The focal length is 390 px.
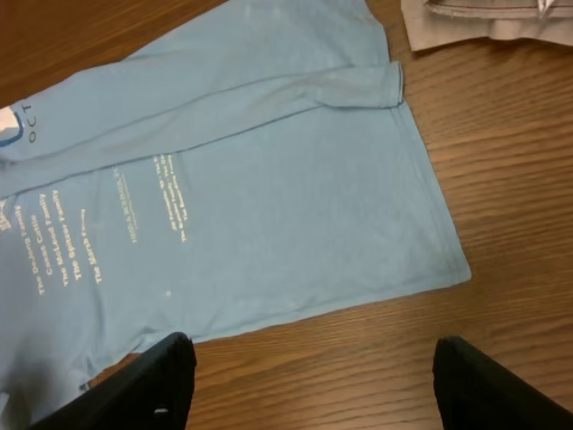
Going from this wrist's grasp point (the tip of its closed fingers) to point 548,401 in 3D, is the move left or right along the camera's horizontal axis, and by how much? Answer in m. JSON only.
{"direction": "right", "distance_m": 0.035}

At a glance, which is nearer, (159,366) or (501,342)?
(159,366)

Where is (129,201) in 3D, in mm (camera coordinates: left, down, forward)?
(174, -15, 443)

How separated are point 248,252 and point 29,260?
0.967ft

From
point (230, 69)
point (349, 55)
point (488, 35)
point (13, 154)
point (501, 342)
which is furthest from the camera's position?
point (13, 154)

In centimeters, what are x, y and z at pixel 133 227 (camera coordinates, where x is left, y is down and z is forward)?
(16.9, 1.4, 44.1)

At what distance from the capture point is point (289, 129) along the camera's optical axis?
0.379m

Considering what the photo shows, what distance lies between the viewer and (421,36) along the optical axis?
0.322 metres

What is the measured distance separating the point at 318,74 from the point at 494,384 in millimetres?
344

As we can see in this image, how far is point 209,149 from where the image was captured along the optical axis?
40.9 centimetres

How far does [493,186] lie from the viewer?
0.318m

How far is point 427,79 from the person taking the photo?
1.102ft

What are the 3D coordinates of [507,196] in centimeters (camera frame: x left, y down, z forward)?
(-18.7, -1.6, 31.4)

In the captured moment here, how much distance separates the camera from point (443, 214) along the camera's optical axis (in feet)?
1.086

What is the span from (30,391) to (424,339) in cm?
47.4

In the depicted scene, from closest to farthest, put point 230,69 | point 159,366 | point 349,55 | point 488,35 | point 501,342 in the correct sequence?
1. point 159,366
2. point 488,35
3. point 501,342
4. point 349,55
5. point 230,69

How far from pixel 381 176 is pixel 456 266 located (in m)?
0.103

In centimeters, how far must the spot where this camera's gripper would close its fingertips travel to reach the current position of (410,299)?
27.1

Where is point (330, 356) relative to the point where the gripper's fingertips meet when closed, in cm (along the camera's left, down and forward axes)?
(-3.6, 10.0, 27.2)

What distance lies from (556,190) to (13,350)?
0.624 metres

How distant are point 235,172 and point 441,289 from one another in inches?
8.92

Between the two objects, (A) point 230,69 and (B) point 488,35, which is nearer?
(B) point 488,35

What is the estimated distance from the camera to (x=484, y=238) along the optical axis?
32.0cm

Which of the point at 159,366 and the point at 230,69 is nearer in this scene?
the point at 159,366

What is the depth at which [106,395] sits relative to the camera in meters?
0.065

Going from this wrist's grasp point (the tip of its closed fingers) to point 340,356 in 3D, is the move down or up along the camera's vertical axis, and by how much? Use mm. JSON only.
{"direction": "down", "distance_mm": 99}

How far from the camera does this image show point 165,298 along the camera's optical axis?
42.6cm
